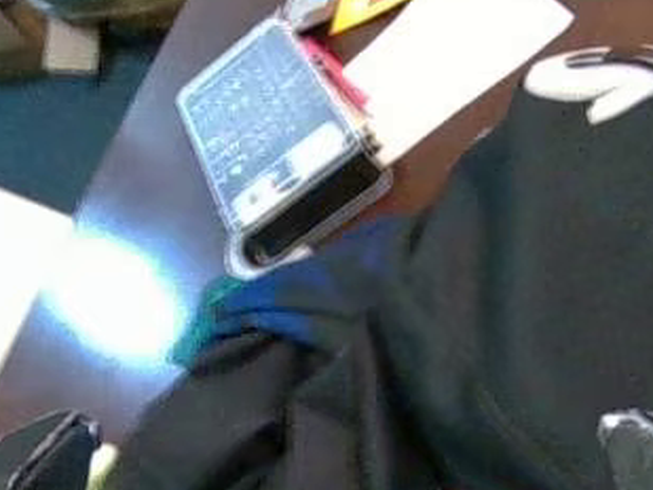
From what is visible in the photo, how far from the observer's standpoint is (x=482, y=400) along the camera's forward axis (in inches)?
8.73

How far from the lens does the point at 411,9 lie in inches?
23.65

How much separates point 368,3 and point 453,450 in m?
0.467

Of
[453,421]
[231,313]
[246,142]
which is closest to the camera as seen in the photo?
[453,421]

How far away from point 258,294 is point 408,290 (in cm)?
10.6

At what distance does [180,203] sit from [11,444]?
21.43 inches

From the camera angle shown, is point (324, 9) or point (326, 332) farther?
point (324, 9)

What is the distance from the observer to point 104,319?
596 millimetres

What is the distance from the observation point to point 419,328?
25.3 cm

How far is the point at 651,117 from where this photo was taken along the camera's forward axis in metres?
0.220

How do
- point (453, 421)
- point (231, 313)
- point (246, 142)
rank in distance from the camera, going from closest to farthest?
point (453, 421) → point (231, 313) → point (246, 142)

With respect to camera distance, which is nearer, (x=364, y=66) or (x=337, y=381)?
(x=337, y=381)

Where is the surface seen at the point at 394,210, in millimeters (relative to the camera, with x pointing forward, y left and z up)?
(492, -37, 19)

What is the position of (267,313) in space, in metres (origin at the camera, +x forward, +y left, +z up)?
(0.347, 0.024, -0.028)

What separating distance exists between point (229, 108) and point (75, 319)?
7.51 inches

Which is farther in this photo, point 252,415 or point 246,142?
point 246,142

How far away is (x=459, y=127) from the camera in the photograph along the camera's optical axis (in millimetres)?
499

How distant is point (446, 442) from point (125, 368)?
35.0 cm

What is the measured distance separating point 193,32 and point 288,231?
1.206 feet

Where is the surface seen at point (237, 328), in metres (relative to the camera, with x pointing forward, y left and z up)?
(0.356, 0.037, -0.035)

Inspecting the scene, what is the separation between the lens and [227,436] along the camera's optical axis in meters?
0.309

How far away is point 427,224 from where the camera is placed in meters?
0.279

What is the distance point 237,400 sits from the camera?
12.62 inches
